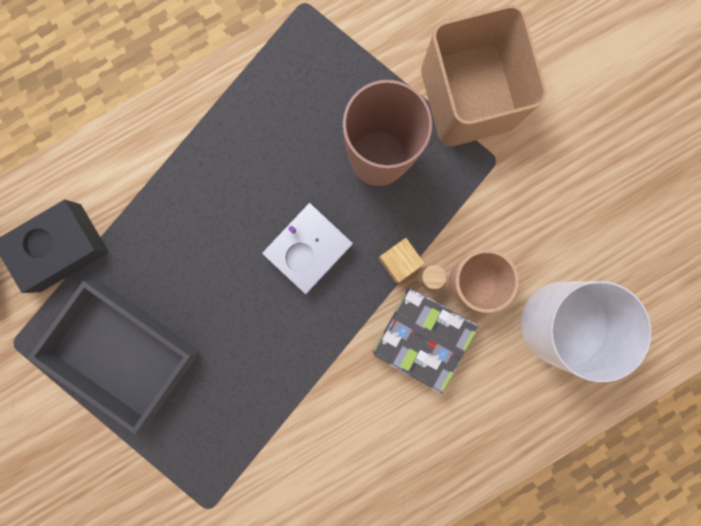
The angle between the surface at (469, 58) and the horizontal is 0 deg.
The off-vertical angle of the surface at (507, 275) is 3 deg.
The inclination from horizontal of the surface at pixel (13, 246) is 0 deg.
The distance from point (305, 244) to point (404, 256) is 12.1 centimetres.
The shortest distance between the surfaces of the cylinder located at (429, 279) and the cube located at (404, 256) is 0.5 centimetres.
